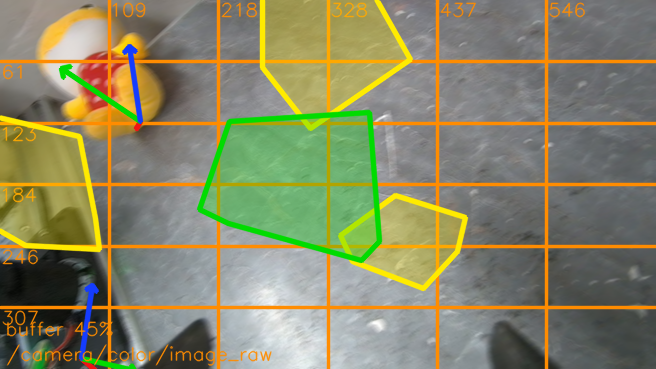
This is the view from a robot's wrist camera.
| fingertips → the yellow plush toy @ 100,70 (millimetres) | 421 |
